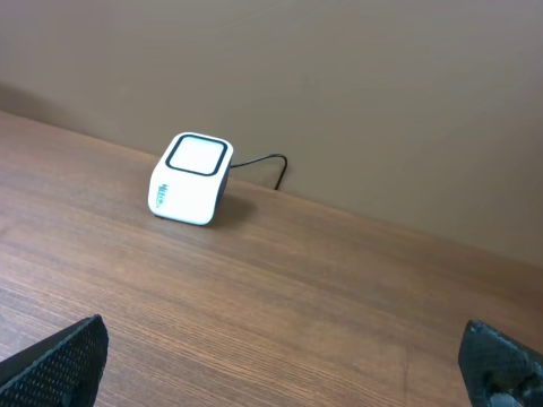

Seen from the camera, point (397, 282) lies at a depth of 18.0 inches.
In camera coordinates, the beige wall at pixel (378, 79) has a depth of 20.8 inches.
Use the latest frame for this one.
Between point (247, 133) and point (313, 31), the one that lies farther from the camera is point (247, 133).
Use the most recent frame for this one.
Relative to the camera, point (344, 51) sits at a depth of 20.7 inches.
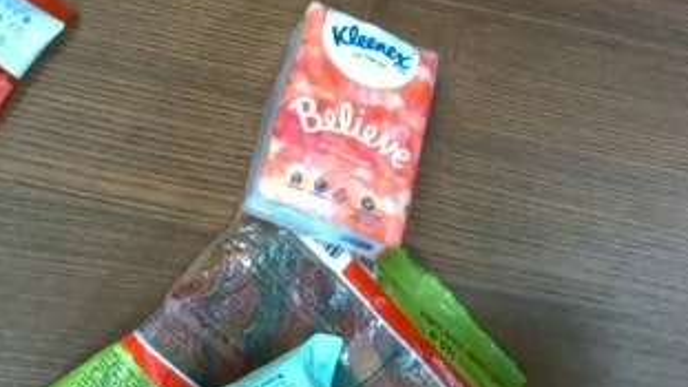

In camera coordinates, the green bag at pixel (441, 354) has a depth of 10.8 inches.
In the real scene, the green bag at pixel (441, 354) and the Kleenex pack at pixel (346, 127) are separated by 3.7 inches, point to point.
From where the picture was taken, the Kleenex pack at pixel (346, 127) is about 9.5 inches away.
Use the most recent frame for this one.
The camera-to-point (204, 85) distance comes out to 10.4 inches.
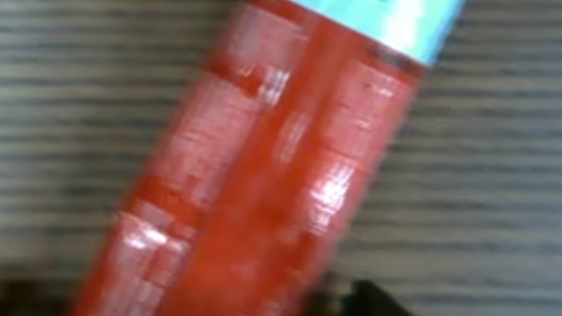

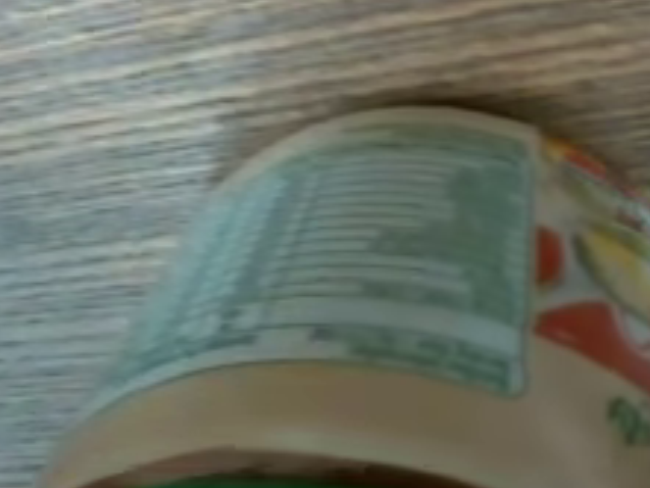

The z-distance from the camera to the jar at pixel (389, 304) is 3.0 inches.
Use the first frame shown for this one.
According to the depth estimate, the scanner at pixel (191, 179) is 18.7 inches from the camera.
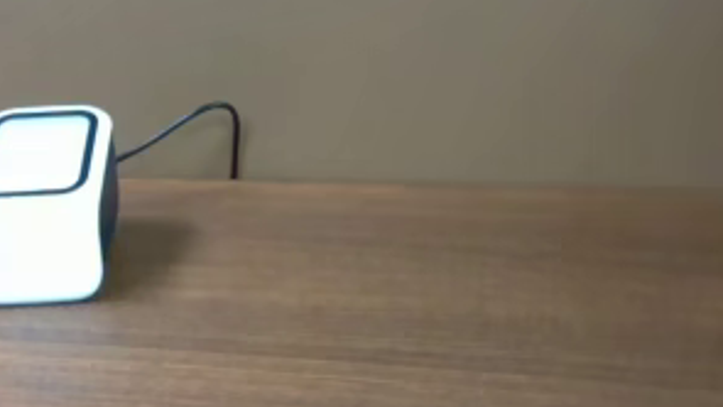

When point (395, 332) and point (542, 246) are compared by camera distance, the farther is point (542, 246).
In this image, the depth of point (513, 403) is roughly 15.5 inches.
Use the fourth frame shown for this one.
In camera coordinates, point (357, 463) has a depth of 2.5 inches.
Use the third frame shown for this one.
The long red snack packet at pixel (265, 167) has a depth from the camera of 3.4 inches.
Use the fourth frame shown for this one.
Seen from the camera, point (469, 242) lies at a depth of 3.3 inches.
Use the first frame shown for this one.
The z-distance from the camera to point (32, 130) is 26.4 inches.
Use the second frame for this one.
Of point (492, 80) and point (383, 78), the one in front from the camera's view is point (383, 78).
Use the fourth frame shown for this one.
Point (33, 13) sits 4.6 inches from the camera.
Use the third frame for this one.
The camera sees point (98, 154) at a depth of 3.9 inches.
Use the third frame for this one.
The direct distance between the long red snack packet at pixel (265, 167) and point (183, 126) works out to 0.5 inches.
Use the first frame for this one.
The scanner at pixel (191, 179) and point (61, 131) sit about 14.8 inches from each other.
